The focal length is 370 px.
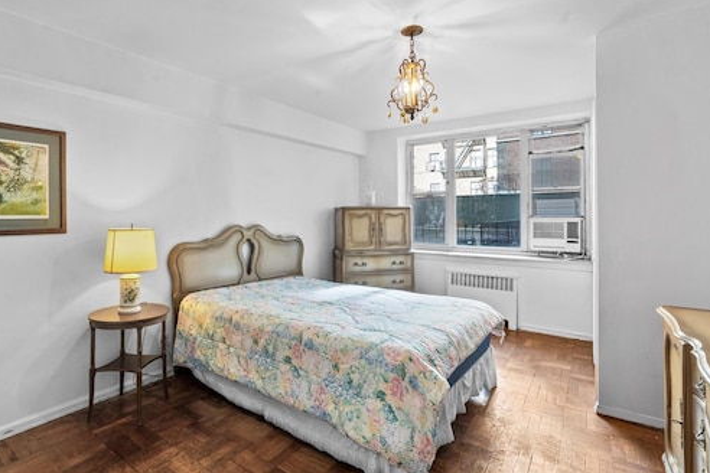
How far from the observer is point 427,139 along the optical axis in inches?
207

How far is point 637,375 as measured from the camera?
260cm

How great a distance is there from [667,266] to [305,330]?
7.36 feet

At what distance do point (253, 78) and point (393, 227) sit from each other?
2517mm

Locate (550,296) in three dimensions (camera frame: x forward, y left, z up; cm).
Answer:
(436, -211, -65)

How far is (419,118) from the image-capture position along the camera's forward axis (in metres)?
4.86

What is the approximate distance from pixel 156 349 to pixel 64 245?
112cm

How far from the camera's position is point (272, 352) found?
233 centimetres

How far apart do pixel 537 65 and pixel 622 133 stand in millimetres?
947

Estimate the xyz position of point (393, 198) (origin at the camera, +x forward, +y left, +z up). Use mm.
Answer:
(5308, -501, 543)

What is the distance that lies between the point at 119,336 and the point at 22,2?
7.38 feet

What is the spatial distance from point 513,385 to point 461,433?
0.89 metres

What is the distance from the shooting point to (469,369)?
2.52m

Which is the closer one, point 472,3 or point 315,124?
point 472,3

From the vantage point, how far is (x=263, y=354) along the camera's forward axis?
7.77ft

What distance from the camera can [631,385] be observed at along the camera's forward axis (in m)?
2.61

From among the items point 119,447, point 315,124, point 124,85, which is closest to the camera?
point 119,447

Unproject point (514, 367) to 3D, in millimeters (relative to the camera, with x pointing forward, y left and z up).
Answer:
(3450, -1363, -1136)

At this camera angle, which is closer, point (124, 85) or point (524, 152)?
point (124, 85)

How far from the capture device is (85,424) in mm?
2287

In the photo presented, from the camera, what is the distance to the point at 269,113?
3730mm

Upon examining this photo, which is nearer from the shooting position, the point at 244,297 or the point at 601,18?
the point at 601,18

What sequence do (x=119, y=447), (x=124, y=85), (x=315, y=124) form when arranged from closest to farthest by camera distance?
(x=119, y=447) < (x=124, y=85) < (x=315, y=124)
